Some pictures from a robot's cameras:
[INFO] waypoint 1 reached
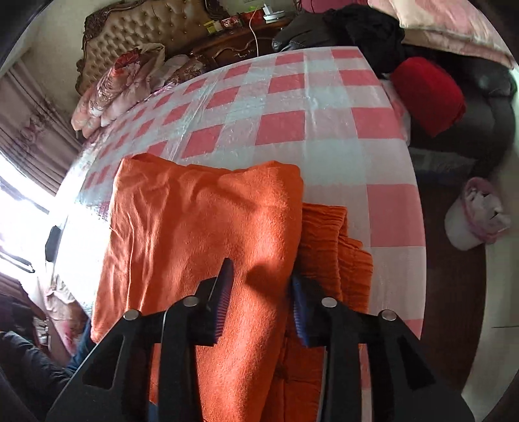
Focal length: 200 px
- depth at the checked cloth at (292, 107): 22.2 centimetres
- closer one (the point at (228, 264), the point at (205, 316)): the point at (205, 316)
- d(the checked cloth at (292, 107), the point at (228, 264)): 20.5 centimetres
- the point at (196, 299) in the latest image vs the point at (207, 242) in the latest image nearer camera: the point at (196, 299) in the latest image
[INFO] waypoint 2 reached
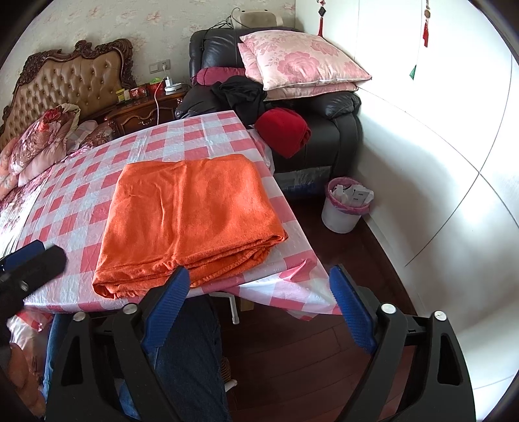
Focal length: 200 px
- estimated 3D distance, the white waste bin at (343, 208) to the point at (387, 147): 35.4 centimetres
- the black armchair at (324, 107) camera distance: 81.7 centimetres
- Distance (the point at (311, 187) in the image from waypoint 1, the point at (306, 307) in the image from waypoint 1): 11.4 centimetres
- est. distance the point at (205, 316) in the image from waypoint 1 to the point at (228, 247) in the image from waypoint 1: 6.7 centimetres
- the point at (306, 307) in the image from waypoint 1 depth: 7.5 centimetres
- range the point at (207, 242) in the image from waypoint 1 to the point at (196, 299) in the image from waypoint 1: 7.2 centimetres
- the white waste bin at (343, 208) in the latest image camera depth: 84.0 centimetres
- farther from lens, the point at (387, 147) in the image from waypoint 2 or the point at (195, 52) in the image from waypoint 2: the point at (195, 52) in the image from waypoint 2
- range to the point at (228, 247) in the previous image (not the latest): 13.6 centimetres
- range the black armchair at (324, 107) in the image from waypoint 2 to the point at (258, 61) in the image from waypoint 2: 38.4 centimetres
